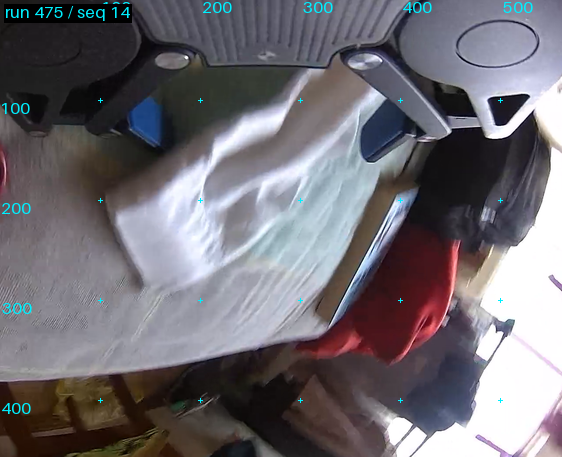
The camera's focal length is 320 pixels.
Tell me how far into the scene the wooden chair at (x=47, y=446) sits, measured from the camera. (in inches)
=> The depth is 14.1 in.
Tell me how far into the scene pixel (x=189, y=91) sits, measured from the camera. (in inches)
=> Approximately 4.6 in.
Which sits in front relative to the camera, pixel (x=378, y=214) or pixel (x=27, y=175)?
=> Pixel (x=27, y=175) is closer to the camera.
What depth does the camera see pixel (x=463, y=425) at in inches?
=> Somewhere near 50.5 in.
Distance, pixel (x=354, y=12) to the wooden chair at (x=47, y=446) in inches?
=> Estimated: 26.1 in.
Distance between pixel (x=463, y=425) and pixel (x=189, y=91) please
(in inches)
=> I'd say 73.9 in.
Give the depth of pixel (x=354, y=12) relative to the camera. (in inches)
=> The depth is 1.8 in.
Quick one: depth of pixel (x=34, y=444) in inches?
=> It's 13.6 in away.
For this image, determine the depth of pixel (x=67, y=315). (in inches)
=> 5.8 in.
